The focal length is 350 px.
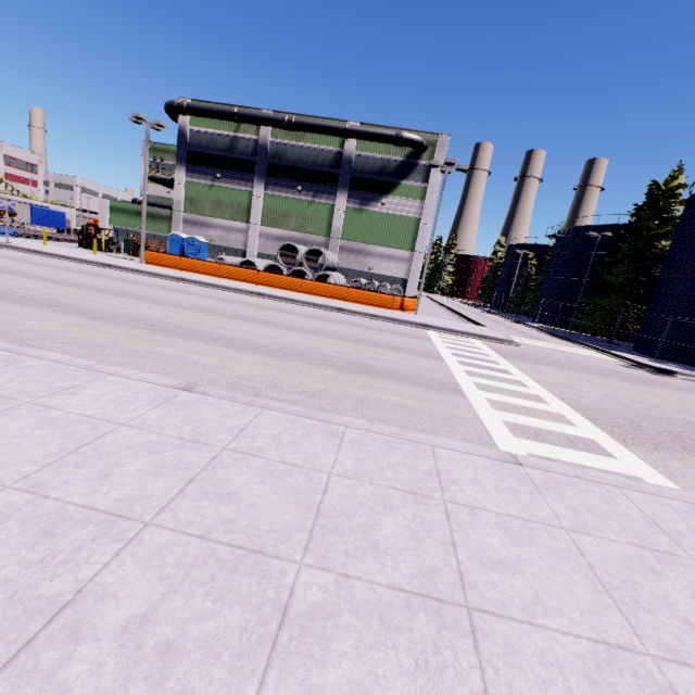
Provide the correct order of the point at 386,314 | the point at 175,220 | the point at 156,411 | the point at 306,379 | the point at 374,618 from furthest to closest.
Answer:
the point at 175,220 > the point at 386,314 > the point at 306,379 > the point at 156,411 > the point at 374,618

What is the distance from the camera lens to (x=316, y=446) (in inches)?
171

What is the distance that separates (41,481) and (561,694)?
13.5 ft

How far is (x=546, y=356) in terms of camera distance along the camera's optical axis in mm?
17562

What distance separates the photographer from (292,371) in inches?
314

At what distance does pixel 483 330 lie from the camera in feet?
72.6

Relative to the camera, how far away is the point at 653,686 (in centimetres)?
219

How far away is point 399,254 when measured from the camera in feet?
107

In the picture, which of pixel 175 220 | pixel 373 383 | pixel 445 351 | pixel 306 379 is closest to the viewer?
pixel 306 379

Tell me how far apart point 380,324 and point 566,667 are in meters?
16.7

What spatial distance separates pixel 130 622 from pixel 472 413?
6.65m

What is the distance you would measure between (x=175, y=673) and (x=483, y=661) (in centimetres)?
180

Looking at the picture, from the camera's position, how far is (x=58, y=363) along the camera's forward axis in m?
5.48

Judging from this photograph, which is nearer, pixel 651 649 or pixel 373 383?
pixel 651 649

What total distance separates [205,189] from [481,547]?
38193mm

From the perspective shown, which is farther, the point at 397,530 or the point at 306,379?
the point at 306,379

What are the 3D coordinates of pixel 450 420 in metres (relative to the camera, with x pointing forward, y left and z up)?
(6.74, -1.99, -1.42)

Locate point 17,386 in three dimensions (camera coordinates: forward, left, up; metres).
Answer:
(4.54, 4.31, -0.50)

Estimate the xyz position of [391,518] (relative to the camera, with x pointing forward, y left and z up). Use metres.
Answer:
(3.30, -0.42, -1.62)

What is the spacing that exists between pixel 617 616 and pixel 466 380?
24.7ft

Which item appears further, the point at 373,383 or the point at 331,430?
the point at 373,383

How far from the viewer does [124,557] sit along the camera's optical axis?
2.42m

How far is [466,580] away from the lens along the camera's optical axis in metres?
2.75
